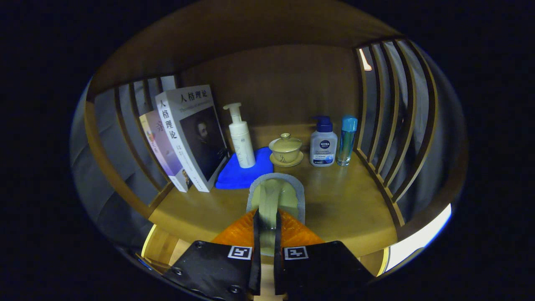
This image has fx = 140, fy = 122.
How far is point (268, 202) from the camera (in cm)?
13.0
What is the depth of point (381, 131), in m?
0.223
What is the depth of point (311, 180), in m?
0.291
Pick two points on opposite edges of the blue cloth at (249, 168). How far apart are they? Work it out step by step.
Actual size ≈ 13.1 cm
Opposite edges: (218, 175), (272, 164)
Size in pixels = √((272 - 218)² + (175 - 164)²) = 55 px
